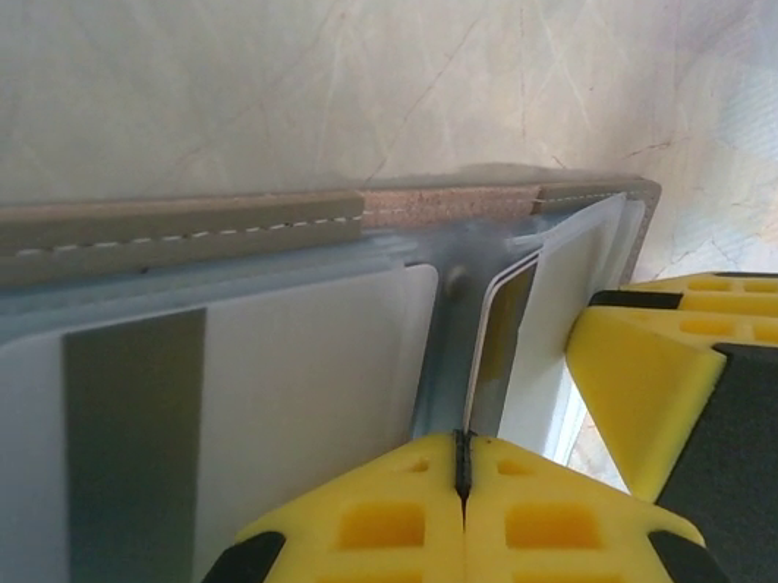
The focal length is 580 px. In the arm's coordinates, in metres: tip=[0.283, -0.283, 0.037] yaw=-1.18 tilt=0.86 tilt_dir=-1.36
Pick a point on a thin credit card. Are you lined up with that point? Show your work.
Thin credit card: at (495, 324)
Going straight down, the gripper lands at: (429, 443)
Error right in the picture ≈ 0.015 m
Error up in the picture ≈ 0.016 m
Picture right, in the arm's axes = (cos(yaw), sin(yaw)) = (cos(-1.18), sin(-1.18)) = (0.381, -0.925)
Picture up, in the arm's axes = (-sin(yaw), cos(yaw)) = (0.925, 0.381)
Move = error right × picture right + error up × picture up = 0.015 × (0.381, -0.925) + 0.016 × (0.925, 0.381) = (0.021, -0.008) m
Target = tip + move = (0.283, -0.283) + (0.021, -0.008) = (0.304, -0.291) m
Distance to move = √(0.021² + (-0.008)²) = 0.022 m
Lined up (within 0.02 m)? 0.022 ≥ 0.02, so no
